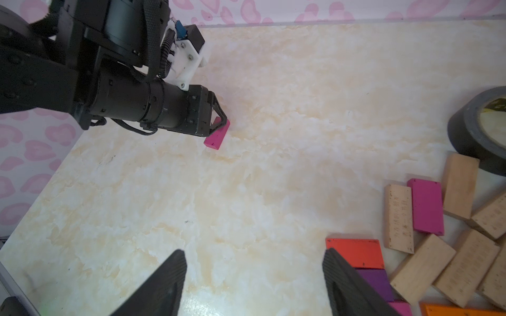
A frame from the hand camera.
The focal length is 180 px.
Reading the image line by line, starting at the top like a page of text, which of the orange-red block seen at [361, 251] or the magenta block seen at [426, 190] comes earlier?
Answer:
the magenta block
With sorted(objs, key=lambda o: -o.x), would the purple block seen at [375, 275] appear before or after a detection at the image's centre column?
Answer:
before
Would it be wrong to say the gripper is to the left of the orange-red block seen at [361, 251] in the wrist camera image?
Answer:
no
Suppose a toy car drives from the magenta block seen at [426, 190] straight to the photo's right side. Does it have to cross the middle of the photo?
Answer:
no
